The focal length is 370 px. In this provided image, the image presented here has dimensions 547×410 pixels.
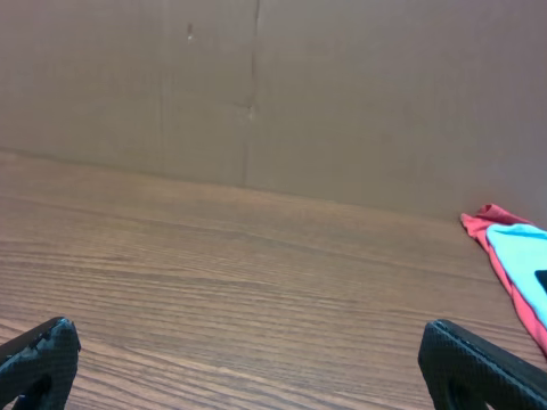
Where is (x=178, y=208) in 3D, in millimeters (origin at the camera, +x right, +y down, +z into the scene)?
(-143, 6, 545)

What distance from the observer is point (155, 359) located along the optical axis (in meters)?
0.30

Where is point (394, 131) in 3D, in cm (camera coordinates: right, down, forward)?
(18.3, -11.2, 57.3)

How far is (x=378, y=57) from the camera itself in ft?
1.74

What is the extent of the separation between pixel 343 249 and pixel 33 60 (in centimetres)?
59.0

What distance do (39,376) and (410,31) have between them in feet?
1.86

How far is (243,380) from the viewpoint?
295mm

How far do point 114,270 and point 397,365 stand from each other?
0.986 feet

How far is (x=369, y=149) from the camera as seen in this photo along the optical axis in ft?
1.94

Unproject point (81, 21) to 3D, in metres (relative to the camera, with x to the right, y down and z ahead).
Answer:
(-0.300, -0.288, 0.554)

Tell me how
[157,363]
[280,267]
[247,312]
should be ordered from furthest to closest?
[280,267]
[247,312]
[157,363]

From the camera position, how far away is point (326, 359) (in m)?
0.33

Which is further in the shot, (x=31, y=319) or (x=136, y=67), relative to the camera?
(x=136, y=67)

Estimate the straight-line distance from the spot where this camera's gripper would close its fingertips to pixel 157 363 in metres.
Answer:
0.24

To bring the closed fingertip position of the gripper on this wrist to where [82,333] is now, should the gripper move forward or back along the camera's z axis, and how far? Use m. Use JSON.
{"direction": "forward", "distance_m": 0.221}

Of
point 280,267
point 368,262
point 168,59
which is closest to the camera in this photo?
point 280,267

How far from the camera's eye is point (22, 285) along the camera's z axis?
1.175 feet

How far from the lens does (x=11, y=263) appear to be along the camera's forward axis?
38.7cm

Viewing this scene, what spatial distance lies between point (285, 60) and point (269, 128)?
0.342ft

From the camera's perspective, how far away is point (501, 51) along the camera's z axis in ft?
1.68

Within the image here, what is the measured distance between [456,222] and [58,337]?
63.1 cm

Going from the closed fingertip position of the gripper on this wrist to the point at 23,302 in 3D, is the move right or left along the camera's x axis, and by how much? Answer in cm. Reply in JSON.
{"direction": "left", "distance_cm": 23.4}

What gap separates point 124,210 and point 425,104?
1.521 feet

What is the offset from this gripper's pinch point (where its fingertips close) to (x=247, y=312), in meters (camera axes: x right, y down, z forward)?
(-0.019, 0.073, 0.272)

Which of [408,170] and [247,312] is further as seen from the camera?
[408,170]

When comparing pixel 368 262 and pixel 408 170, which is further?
pixel 408 170

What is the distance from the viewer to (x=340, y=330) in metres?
0.36
